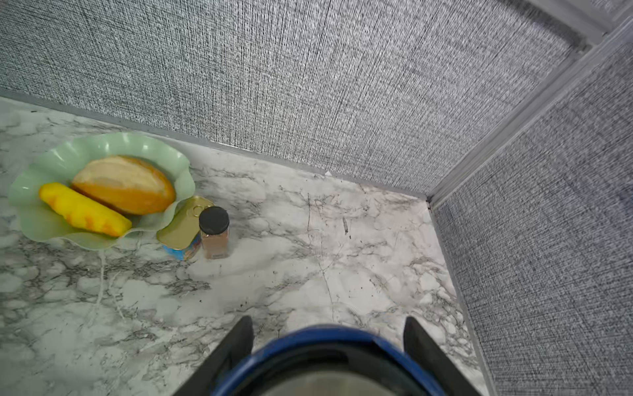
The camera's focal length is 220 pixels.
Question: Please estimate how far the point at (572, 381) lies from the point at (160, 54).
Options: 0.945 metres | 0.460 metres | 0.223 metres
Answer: 0.945 metres

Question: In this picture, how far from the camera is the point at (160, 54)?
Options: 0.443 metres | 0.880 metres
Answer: 0.443 metres

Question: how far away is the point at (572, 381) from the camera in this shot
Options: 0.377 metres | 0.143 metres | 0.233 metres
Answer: 0.377 metres

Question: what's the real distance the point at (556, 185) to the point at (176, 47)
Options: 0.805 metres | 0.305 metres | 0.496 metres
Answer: 0.805 metres

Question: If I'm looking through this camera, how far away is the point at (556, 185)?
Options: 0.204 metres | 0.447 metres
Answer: 0.447 metres

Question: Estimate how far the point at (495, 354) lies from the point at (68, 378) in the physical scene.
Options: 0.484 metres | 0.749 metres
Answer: 0.749 metres

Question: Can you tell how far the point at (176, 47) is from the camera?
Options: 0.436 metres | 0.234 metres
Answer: 0.436 metres

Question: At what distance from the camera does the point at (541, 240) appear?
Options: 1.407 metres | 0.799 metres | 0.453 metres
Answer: 0.453 metres

